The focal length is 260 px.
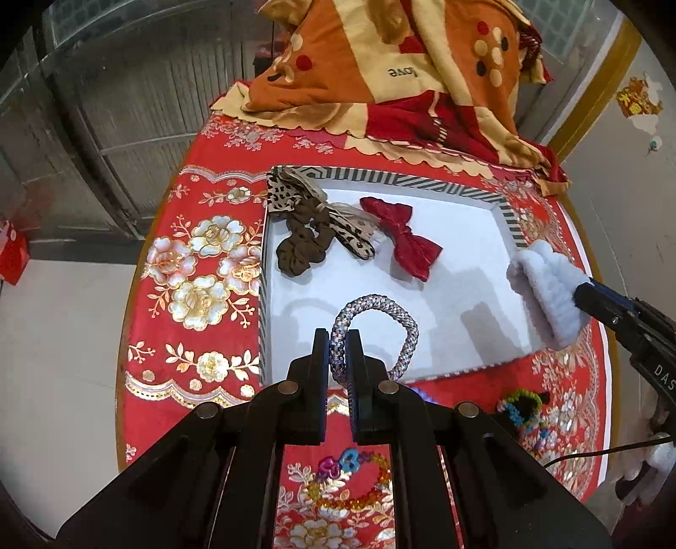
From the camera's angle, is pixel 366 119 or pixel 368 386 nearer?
pixel 368 386

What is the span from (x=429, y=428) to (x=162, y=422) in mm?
239

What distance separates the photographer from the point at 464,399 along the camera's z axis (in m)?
0.228

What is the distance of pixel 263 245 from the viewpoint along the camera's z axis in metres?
0.226

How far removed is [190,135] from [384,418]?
884mm

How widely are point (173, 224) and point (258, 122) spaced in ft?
0.724

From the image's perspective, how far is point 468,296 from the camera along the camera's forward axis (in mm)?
277

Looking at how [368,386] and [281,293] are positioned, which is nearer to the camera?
[368,386]

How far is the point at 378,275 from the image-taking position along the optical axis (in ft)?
0.885

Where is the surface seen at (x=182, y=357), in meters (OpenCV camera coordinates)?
(-0.144, 0.077, 0.208)

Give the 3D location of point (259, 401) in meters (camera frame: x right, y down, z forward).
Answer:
(-0.024, 0.039, 0.073)

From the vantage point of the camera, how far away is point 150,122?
1.824ft

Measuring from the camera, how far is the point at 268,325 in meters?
0.227

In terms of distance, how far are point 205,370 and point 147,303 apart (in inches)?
3.56

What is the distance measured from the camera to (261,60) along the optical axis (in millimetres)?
461

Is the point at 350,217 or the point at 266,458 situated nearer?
the point at 266,458

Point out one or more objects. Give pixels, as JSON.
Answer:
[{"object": "braided silver ring", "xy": [378, 327]}]

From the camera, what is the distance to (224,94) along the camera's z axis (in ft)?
1.200
